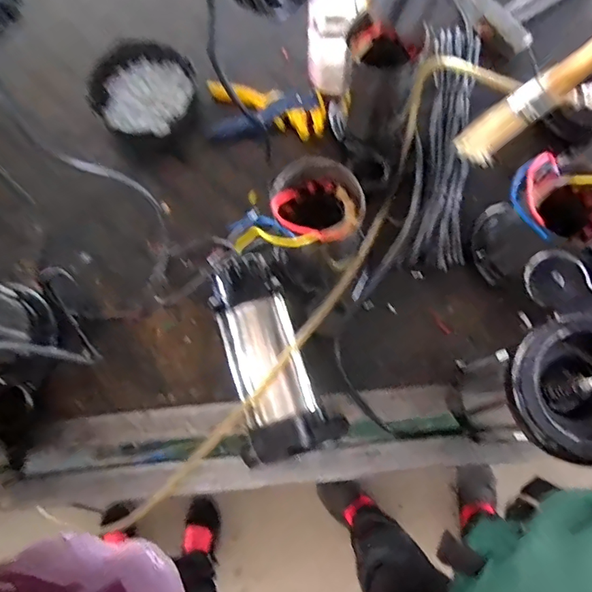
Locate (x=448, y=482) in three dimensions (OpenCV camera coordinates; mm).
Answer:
(442, 541, 1350)

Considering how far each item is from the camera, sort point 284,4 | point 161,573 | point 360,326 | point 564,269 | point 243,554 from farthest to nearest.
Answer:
point 243,554 → point 161,573 → point 360,326 → point 564,269 → point 284,4

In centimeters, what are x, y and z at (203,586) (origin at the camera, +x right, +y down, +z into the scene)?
(-22.7, 71.7, 116.3)

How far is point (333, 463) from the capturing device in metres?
0.576

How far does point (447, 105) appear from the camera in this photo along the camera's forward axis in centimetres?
64.5

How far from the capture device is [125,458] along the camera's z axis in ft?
1.935

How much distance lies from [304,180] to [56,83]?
473 millimetres

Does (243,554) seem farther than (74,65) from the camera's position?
Yes

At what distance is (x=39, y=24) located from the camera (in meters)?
0.728

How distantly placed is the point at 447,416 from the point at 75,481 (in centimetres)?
46.5

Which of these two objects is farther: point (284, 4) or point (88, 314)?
point (88, 314)

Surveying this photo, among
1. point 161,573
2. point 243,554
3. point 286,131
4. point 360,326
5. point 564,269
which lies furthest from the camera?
point 243,554

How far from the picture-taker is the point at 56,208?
0.653m

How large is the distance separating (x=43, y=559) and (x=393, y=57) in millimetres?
860

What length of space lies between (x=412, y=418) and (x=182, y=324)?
12.64 inches

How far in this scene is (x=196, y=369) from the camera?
0.612m

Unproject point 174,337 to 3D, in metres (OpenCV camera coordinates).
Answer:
(-0.158, 0.055, 0.620)

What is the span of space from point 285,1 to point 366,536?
1.084 m

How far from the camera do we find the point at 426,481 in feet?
4.409

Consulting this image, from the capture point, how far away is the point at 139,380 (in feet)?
1.997

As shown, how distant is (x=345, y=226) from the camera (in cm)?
48.7

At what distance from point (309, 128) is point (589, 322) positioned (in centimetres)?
44.9

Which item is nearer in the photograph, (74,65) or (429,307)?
(429,307)
